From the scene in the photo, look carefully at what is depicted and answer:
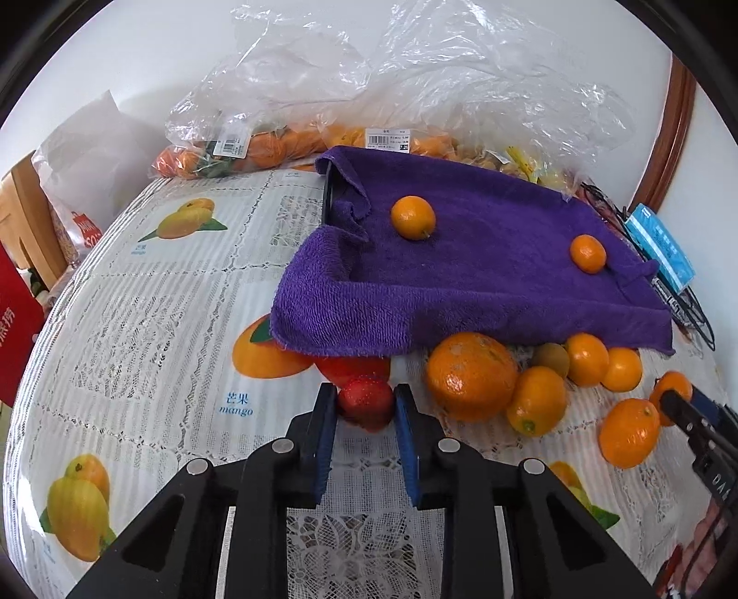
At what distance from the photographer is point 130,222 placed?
0.674 feet

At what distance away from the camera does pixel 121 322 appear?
0.134 meters

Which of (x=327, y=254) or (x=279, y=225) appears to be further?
(x=279, y=225)

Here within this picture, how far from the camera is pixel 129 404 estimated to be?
0.105 metres

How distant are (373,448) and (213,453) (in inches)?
2.81

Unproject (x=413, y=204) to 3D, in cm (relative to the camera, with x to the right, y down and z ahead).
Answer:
(3.5, -8.1, 18.7)

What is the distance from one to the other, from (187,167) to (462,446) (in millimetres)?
359

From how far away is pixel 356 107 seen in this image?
0.801ft

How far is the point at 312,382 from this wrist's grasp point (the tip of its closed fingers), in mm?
25

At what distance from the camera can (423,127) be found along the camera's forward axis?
0.279m

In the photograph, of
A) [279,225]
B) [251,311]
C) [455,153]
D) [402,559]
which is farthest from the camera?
[455,153]

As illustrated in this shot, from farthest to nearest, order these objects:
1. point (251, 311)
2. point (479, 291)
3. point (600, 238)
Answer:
point (600, 238), point (479, 291), point (251, 311)

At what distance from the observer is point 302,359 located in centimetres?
13.8

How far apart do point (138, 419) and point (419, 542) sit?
14.3cm

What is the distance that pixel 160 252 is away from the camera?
17.9 centimetres

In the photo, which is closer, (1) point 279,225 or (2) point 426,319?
(2) point 426,319

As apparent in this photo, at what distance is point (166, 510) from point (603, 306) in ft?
0.773

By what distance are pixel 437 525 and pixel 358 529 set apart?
1.31 inches

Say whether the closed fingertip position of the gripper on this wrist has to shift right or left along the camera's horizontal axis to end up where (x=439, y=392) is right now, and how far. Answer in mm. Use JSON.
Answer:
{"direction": "right", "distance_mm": 32}

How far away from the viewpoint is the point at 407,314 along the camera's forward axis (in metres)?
0.121

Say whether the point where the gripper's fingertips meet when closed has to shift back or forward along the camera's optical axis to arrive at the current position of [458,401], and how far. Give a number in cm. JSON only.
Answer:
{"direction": "back", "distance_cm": 2.1}

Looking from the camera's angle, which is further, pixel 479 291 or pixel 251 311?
pixel 479 291

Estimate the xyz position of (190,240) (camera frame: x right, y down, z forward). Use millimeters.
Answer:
(-138, -63, 190)

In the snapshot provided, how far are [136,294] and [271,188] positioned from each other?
161mm

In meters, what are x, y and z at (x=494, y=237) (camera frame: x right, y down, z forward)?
(0.116, -0.074, 0.227)

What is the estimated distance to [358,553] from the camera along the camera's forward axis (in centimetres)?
8.3

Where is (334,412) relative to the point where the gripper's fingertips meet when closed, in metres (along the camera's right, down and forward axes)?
(-0.012, 0.002, -0.023)
